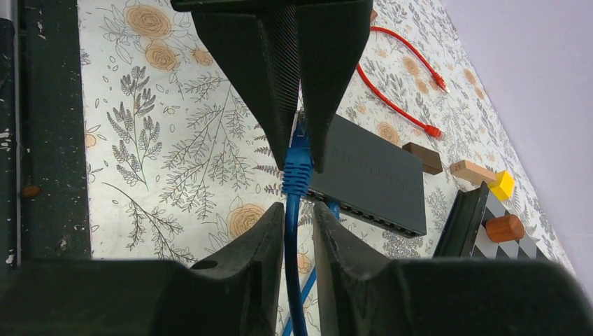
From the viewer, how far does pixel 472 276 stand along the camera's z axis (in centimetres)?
3.3

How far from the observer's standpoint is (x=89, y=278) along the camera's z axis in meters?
0.033

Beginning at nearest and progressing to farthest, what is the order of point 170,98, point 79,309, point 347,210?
point 79,309 < point 170,98 < point 347,210

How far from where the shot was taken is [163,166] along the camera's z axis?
0.240 meters

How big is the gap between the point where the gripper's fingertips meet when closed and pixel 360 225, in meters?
0.186

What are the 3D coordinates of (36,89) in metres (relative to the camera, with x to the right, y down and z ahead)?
(-0.196, -0.061, 0.223)

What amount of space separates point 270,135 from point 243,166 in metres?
0.152

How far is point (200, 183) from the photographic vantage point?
0.820 ft

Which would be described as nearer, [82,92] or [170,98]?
[82,92]

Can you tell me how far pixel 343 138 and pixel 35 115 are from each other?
258 mm

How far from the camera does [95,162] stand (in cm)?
21.6

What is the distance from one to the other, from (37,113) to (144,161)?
79 millimetres

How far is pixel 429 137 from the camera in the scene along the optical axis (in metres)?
0.456

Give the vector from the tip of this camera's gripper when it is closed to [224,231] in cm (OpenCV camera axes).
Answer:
(-6.0, 3.0, 9.5)

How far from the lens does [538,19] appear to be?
0.554 m

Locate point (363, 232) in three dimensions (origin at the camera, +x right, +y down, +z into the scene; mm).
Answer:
(68, 64, 318)

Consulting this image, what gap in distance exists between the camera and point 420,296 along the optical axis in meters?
0.031

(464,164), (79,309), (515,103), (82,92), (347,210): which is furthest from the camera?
(515,103)

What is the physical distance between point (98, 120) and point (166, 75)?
0.235 ft

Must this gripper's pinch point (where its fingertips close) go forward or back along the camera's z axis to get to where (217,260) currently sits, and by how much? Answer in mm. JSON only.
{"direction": "back", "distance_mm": 69}

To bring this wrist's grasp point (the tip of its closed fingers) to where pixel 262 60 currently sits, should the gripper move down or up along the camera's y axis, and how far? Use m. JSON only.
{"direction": "up", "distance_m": 0.055}

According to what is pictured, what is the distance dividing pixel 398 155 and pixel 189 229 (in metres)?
0.246

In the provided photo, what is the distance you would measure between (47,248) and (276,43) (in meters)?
0.199

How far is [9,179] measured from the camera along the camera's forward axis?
0.188 m

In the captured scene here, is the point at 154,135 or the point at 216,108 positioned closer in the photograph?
the point at 154,135

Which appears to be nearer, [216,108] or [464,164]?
[216,108]

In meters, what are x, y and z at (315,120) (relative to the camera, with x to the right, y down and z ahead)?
(0.006, -0.020, 0.118)
